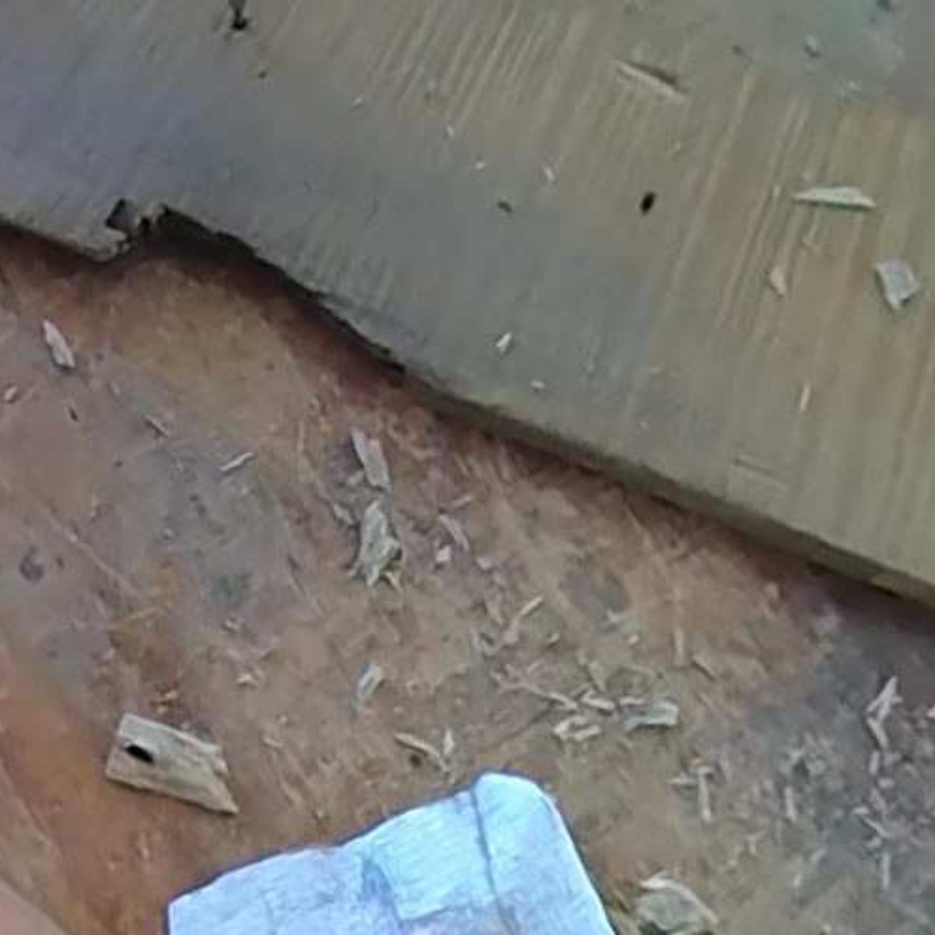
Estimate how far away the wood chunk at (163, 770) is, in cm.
25.6
